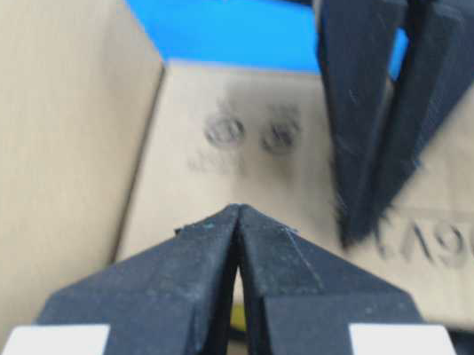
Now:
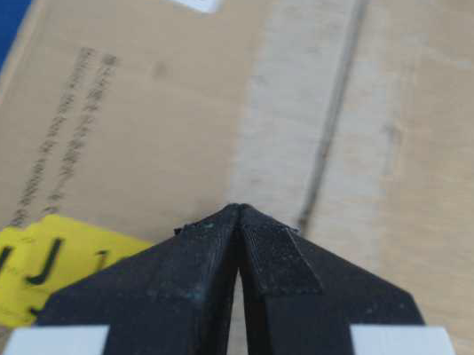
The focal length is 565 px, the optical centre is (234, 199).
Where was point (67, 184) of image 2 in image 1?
out of view
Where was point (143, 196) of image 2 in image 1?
out of view
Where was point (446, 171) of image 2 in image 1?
out of view
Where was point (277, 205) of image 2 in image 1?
out of view
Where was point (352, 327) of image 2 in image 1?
on the gripper
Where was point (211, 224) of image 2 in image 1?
on the gripper
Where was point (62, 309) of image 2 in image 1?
on the gripper
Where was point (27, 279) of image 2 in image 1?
out of view
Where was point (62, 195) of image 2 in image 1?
out of view
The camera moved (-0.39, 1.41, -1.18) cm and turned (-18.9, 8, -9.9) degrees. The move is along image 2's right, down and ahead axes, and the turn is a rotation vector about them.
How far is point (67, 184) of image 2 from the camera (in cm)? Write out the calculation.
In image 1: out of view, so can't triangulate
Estimated depth: about 17.8 cm
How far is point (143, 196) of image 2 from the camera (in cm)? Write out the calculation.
In image 1: out of view, so can't triangulate
Estimated depth: about 18.1 cm
